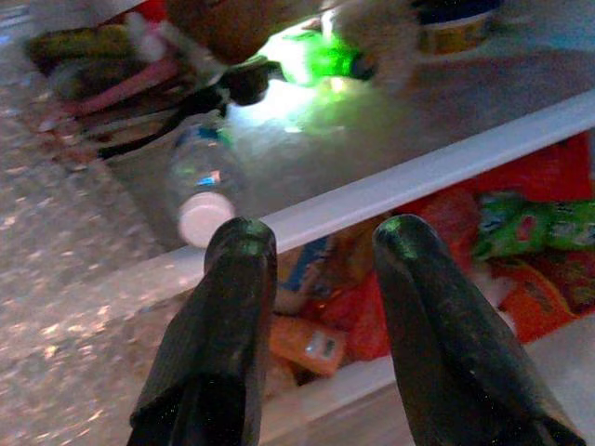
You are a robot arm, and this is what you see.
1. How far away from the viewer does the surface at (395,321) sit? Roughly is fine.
approx. 9 cm
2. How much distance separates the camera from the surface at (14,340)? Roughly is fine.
approx. 13 cm
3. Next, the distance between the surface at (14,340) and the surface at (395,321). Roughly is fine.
approx. 13 cm
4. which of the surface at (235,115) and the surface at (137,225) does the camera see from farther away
the surface at (235,115)
